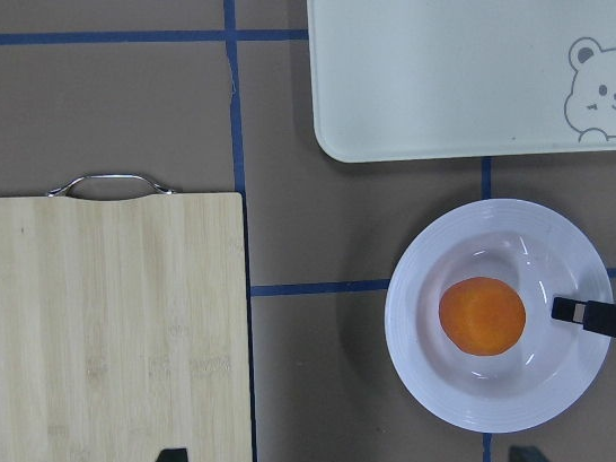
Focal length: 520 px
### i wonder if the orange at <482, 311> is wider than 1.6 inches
yes

